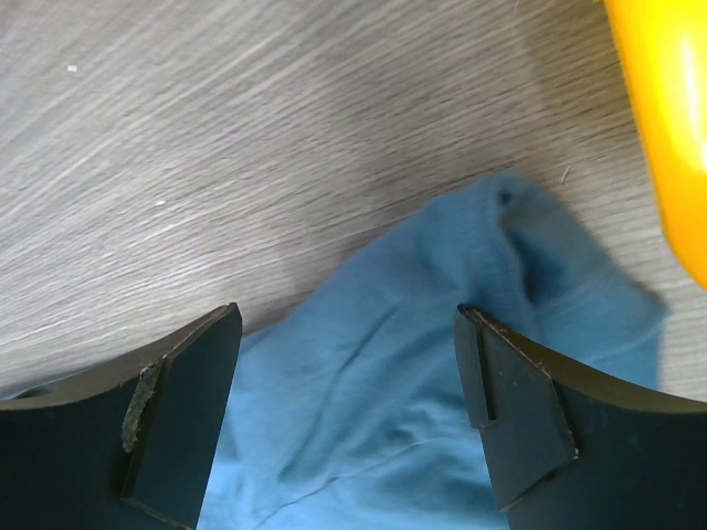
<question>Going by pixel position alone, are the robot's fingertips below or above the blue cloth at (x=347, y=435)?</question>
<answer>Above.</answer>
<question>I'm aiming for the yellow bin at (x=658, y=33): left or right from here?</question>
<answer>Right.</answer>
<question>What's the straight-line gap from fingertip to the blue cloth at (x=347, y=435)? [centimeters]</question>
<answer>Approximately 7.1cm.</answer>
